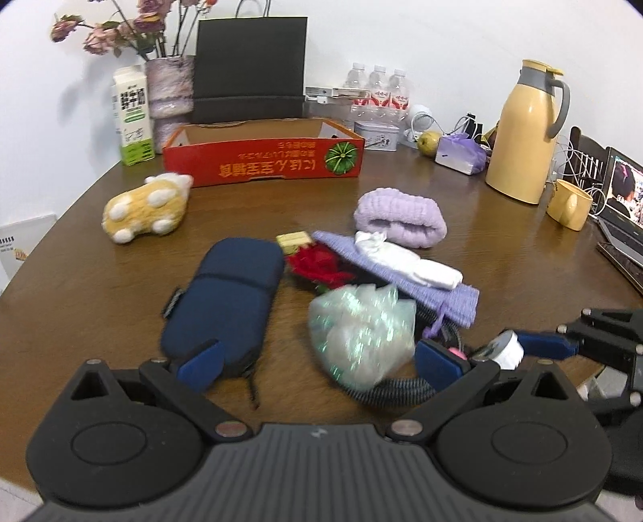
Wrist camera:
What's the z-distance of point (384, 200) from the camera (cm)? 32.1 centimeters.
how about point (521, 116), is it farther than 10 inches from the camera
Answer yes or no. Yes.
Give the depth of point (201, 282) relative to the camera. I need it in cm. 21.6 centimeters.
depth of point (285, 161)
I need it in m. 0.455 meters.
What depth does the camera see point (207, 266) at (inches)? 9.2 inches.
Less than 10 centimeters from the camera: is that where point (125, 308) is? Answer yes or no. No.
